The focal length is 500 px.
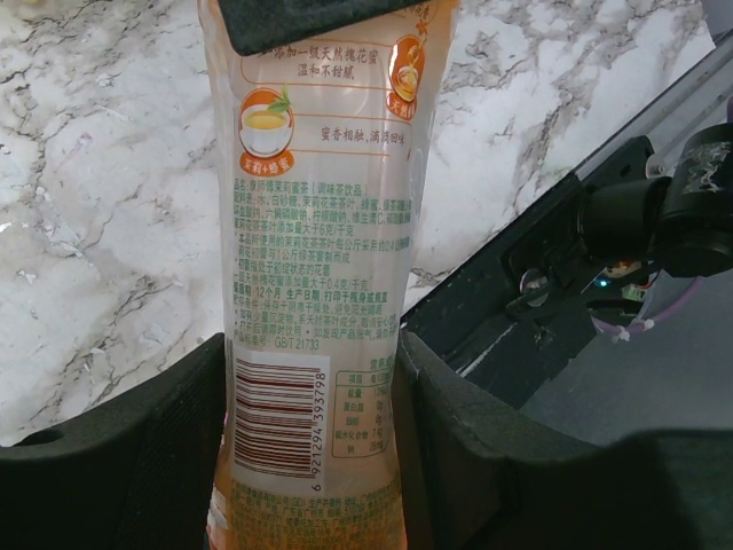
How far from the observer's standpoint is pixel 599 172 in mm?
433

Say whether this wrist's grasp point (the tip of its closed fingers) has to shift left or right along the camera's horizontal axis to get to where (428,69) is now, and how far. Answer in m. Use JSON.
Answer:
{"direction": "right", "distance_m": 0.030}

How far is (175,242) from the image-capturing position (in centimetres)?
27.3

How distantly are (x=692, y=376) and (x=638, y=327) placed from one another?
0.349ft

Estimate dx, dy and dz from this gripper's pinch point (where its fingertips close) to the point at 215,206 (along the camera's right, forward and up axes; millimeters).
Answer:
(-71, 135, 60)

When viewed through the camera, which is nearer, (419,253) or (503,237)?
(419,253)

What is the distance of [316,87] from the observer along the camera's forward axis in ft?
0.325

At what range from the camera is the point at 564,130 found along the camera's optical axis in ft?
1.376

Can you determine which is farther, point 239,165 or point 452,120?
point 452,120

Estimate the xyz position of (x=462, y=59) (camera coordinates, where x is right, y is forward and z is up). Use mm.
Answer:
(69, 368, 157)

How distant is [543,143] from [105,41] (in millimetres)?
319

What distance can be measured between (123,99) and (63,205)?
6.5cm

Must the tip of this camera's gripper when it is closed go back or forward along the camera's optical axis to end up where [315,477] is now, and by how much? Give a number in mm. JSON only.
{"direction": "back", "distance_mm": 36}

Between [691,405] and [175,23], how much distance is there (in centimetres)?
55.6

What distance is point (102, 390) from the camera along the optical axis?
25.5 centimetres

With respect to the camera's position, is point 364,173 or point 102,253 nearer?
point 364,173

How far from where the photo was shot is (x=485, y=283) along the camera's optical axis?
1.251 feet

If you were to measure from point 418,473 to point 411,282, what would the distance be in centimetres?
25.2

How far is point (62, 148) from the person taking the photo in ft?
0.804

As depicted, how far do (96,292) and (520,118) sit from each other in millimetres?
326

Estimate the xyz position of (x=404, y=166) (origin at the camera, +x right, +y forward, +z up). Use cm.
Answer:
(0.8, 10.6, 2.3)

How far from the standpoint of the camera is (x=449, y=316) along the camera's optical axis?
0.366 meters

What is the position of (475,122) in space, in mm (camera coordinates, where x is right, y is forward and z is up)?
(80, 375, 113)

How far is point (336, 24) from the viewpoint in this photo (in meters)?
0.091

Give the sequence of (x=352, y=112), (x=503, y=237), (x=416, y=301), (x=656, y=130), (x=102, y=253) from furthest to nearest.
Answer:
(x=656, y=130) > (x=503, y=237) > (x=416, y=301) > (x=102, y=253) > (x=352, y=112)

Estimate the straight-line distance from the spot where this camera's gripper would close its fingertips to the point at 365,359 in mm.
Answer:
41

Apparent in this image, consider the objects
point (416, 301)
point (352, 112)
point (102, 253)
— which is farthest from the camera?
point (416, 301)
